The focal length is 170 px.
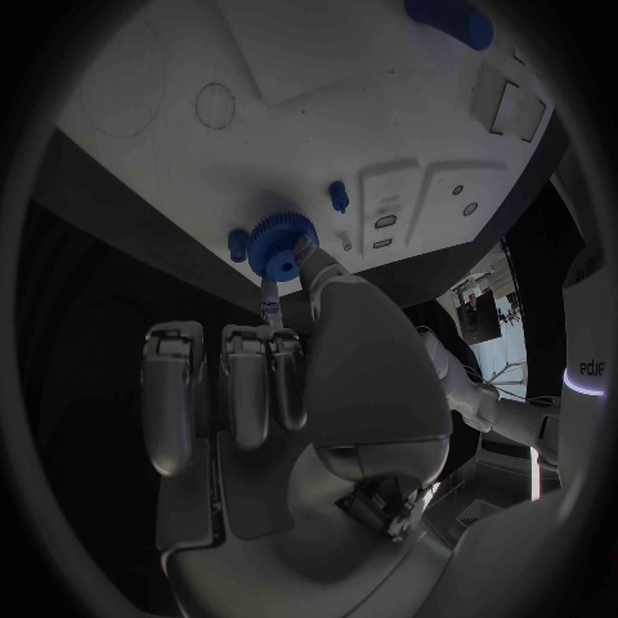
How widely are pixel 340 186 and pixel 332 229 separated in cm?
5.4

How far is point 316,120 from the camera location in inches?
3.24

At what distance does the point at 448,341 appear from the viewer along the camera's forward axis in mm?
1123

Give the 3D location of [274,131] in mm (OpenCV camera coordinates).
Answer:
(-19, -88, 85)

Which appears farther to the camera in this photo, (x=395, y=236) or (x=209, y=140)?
(x=395, y=236)

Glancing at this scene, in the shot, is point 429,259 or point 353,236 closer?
point 353,236

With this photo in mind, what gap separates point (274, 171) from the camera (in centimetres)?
11.1

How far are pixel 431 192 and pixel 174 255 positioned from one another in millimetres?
281

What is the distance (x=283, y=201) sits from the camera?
5.38 inches

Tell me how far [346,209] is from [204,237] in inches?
5.63

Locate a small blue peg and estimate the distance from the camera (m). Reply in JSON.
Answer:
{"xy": [337, 196], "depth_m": 0.126}

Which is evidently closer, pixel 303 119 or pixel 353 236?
pixel 303 119

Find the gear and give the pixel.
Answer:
(283, 243)

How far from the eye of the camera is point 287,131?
87mm

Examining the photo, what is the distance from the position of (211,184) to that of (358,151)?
11.0 centimetres

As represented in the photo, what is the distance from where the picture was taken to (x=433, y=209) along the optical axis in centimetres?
14.7

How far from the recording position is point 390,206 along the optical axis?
0.474ft

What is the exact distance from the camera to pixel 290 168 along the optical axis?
11.0 centimetres

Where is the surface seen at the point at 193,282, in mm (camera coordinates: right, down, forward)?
(-167, -31, 227)
